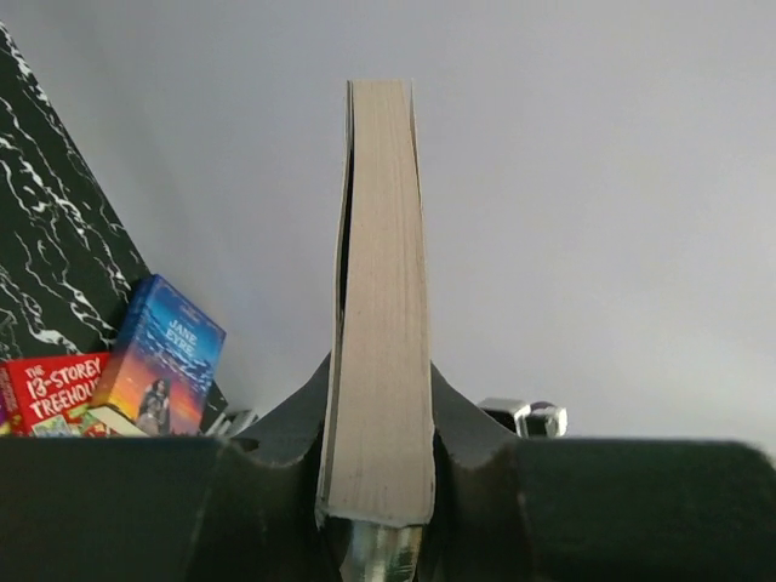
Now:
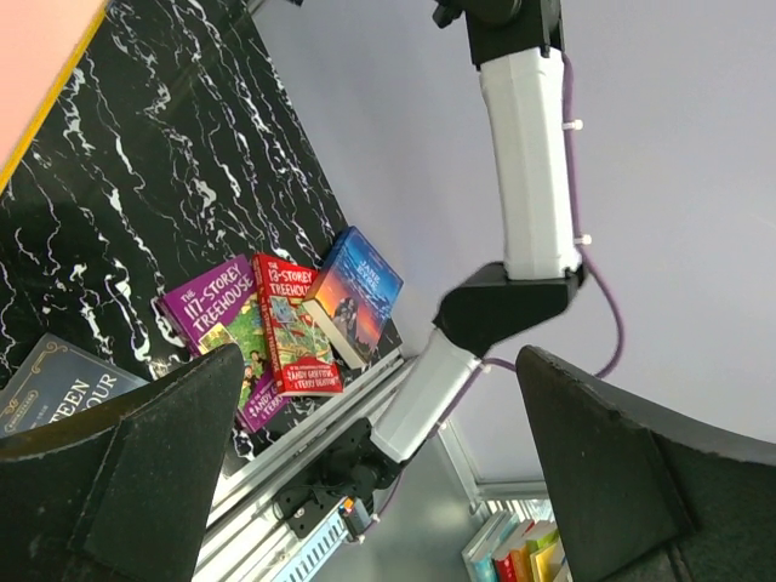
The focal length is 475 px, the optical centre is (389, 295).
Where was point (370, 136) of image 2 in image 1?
[174, 158]
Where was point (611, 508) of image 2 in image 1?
on the gripper
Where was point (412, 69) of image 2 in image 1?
[232, 82]
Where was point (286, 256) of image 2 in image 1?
[57, 339]
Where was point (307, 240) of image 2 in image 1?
[89, 306]
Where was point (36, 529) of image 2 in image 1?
on the gripper
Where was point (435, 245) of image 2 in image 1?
[266, 296]
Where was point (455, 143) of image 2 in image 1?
[289, 182]
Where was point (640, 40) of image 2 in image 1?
[502, 103]
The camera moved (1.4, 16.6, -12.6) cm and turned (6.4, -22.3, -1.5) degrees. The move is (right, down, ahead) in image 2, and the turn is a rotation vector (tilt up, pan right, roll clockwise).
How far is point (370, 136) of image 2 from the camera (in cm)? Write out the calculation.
Same point in image 1: (174, 158)
Lens distortion: small
Corrected for the turn = (174, 158) rotated by (-6.4, 22.3, 1.5) degrees = (377, 221)
Shift in y = 221 - 136 = 85 px
Pixels from centre = 221 - 295 = -74 px
Depth = (focal length * move down - pixels from centre * move ahead) / shift = (475 * 16.6 - (-74) * (-12.6)) / 85 = (7885 - 932.4) / 85 = 6952.6 / 85 = 81.8 cm
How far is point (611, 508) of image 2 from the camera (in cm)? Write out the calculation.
Same point in image 1: it moves with the camera, so can't triangulate
Depth by eye ~ 9.0 cm
